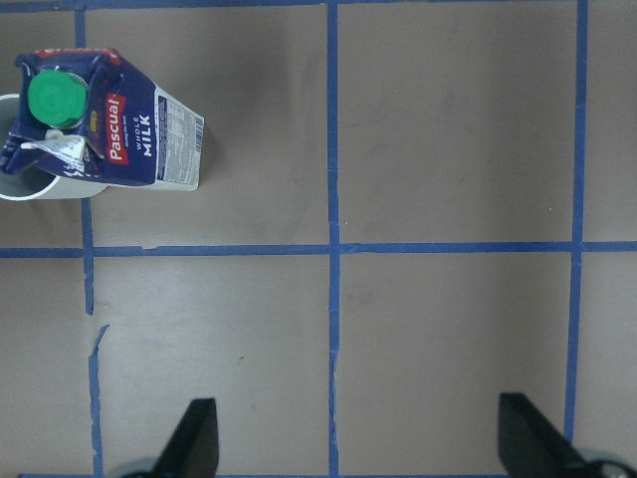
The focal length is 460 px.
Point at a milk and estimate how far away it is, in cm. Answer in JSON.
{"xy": [109, 134], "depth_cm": 28.1}
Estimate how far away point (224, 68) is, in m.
0.442
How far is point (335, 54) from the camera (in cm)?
44.0
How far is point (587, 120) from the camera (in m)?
0.443
